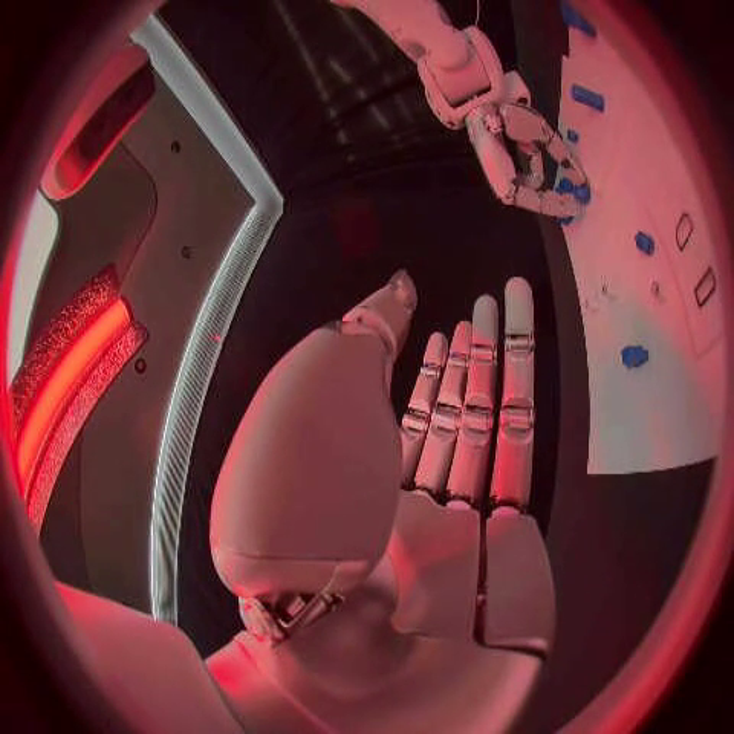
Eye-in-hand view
Calculate the distance from point 231,257 to point 234,257. (Unit: m) Answer in JSON.
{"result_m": 0.02}
Calculate the distance from point 268,220 to point 205,366. (Unit: m) Answer in JSON.
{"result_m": 1.01}
Calculate the distance from point 220,236 to point 185,384. (Unit: m) Answer in JSON.
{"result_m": 0.86}
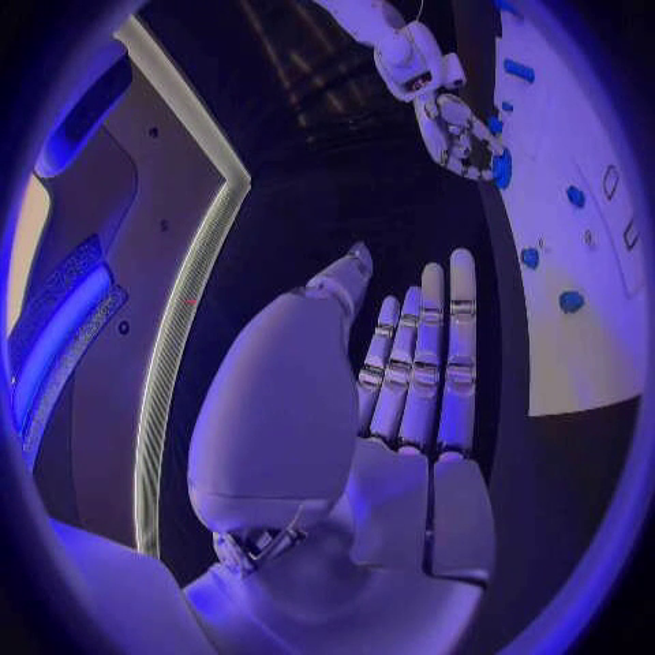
Calculate the distance from point 194,259 to point 213,208. (Unit: m) Answer in JSON.
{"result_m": 0.39}
Calculate the distance from point 208,236 to point 188,294. (Unit: m) Answer in JSON.
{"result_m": 0.40}
Calculate the distance from point 210,216 to point 335,149. (Unit: m) Answer in JSON.
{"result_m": 1.06}
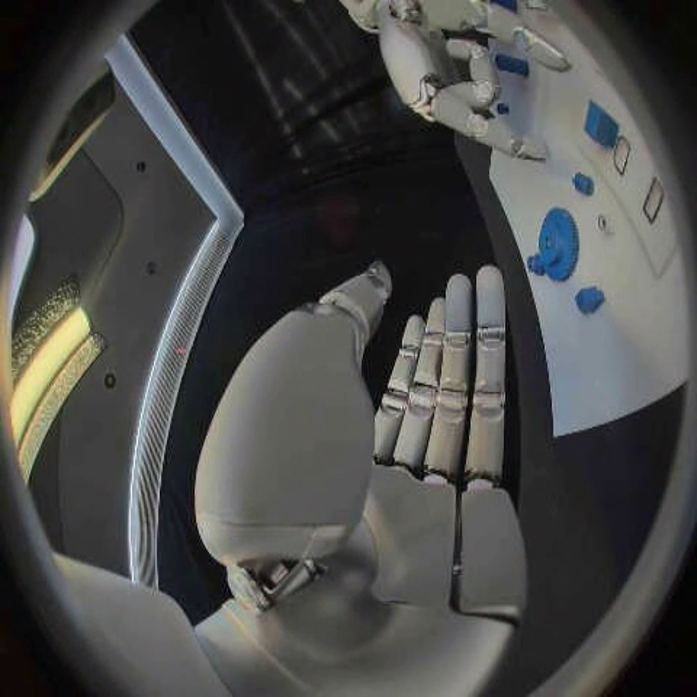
Calculate the distance from point 218,269 to point 227,251. (Unit: m) Answer in JSON.
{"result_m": 0.15}
Calculate the distance from point 490,183 to point 302,234. (Unit: m) Answer in JSON.
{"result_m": 0.95}
Calculate the distance from point 227,188 to point 190,282. (Unit: m) Answer in JSON.
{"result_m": 0.71}
